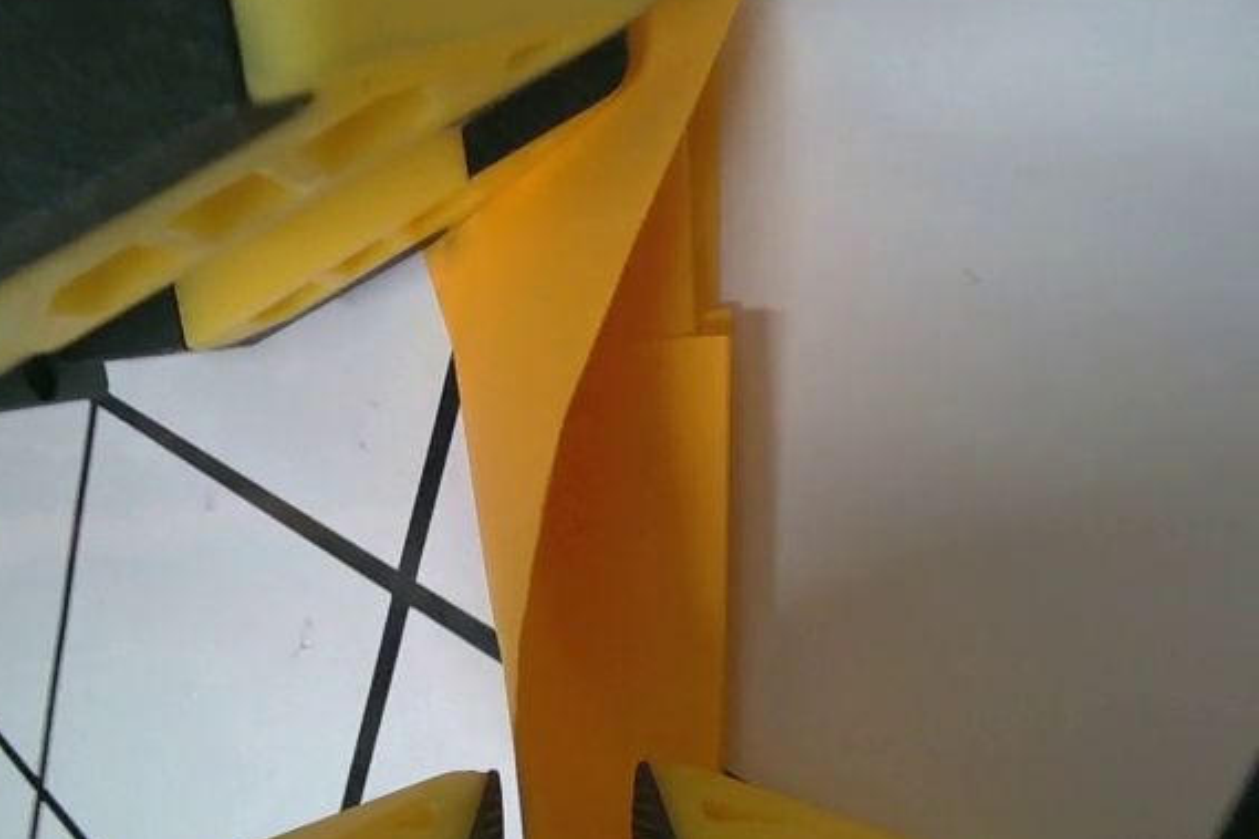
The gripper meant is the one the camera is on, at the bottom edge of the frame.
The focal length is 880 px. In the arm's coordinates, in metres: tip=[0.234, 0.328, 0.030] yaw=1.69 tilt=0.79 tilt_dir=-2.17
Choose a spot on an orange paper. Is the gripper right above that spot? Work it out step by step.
Orange paper: pixel (607, 570)
Where the gripper would land: (635, 780)
Offset right in the image ≈ -0.002 m
Offset up in the image ≈ 0.025 m
Image right, in the arm's axes = (cos(yaw), sin(yaw)) = (cos(1.69), sin(1.69)) = (-0.119, 0.993)
Image up, in the arm's axes = (-sin(yaw), cos(yaw)) = (-0.993, -0.119)
Move = offset right · image right + offset up · image up = -0.002 · (-0.119, 0.993) + 0.025 · (-0.993, -0.119) = (-0.025, -0.005) m
Goal = tip + move = (0.234, 0.328) + (-0.025, -0.005) = (0.209, 0.323) m
Distance to move = √((-0.025)² + (-0.005)²) = 0.025 m
Lined up (within 0.02 m)? 0.025 ≥ 0.02, so no
